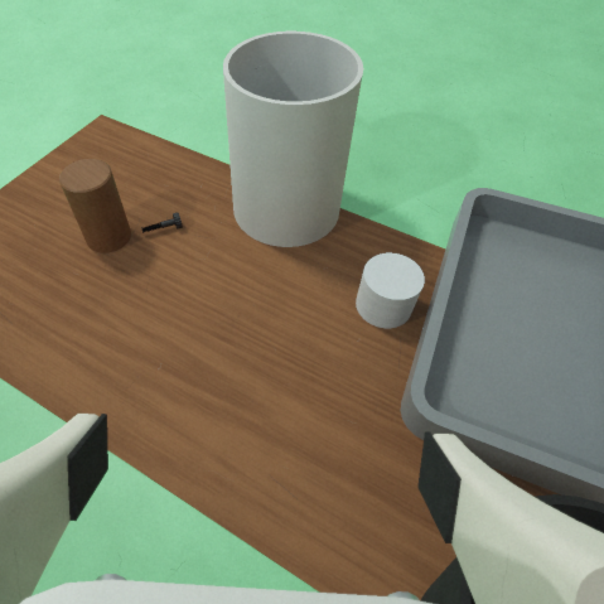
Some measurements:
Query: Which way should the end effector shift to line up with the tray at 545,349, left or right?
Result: Right.
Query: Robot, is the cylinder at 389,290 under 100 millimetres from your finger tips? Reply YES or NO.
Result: NO.
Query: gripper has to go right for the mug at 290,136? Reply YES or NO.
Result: YES.
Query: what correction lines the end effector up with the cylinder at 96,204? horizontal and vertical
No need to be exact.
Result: 114 millimetres to the left, then 58 millimetres up.
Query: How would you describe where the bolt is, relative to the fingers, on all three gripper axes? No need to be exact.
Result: 79 millimetres to the left, then 44 millimetres up, then 248 millimetres forward.
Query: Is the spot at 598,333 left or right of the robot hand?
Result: Right.
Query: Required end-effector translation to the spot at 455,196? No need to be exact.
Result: 146 millimetres to the right, then 64 millimetres up, then 287 millimetres forward.
